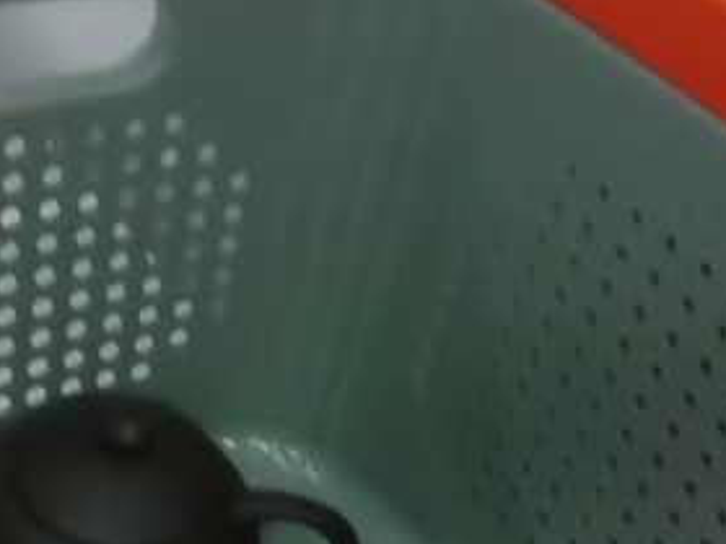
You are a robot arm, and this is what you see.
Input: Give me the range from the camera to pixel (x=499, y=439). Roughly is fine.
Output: 41 cm
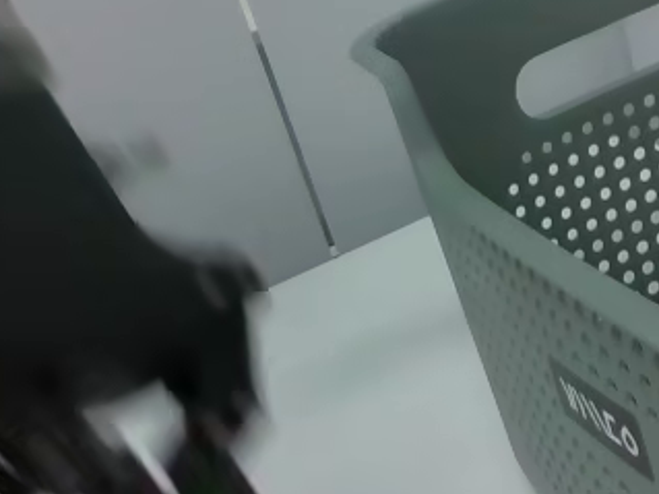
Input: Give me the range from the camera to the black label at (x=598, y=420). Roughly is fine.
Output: 36 cm
